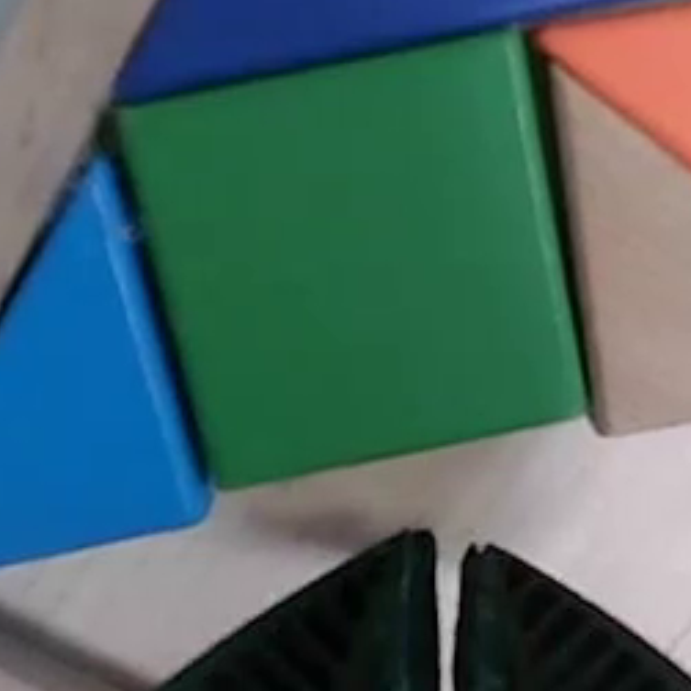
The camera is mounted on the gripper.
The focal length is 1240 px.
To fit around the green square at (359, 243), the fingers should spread 1.5 in.
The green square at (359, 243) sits 4.5 in from the camera.
